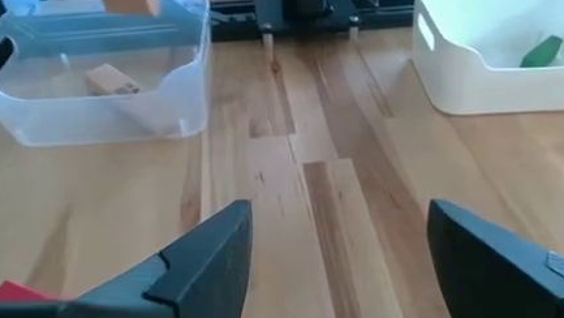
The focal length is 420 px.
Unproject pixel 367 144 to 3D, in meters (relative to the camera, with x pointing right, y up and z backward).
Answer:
(0.080, 0.014, -0.390)

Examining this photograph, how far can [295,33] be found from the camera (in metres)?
0.51

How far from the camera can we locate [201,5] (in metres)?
0.44

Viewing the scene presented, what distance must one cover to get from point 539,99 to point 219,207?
0.32m

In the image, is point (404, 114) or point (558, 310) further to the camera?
point (404, 114)

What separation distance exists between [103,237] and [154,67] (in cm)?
21.8

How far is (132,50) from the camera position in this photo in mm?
496

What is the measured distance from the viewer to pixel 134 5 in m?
0.29

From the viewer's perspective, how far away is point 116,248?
321mm

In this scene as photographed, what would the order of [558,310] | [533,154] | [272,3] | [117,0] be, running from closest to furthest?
[558,310], [117,0], [533,154], [272,3]

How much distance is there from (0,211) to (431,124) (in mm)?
382

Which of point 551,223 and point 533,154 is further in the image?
point 533,154

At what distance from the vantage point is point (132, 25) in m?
0.47

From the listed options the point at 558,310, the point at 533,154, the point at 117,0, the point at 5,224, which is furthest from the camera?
the point at 533,154

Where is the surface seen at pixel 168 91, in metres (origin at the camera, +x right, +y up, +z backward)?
(-0.095, 0.057, -0.359)

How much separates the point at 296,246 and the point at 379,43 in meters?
0.30

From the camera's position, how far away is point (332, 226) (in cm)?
32.7

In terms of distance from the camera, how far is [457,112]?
40.9cm

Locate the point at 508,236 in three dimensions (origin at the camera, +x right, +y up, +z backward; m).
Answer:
(0.045, -0.015, -0.081)

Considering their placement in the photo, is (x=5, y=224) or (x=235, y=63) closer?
(x=5, y=224)

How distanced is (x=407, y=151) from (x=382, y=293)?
0.467 feet

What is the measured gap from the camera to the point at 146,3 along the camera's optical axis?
289 millimetres

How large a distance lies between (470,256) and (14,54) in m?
0.48
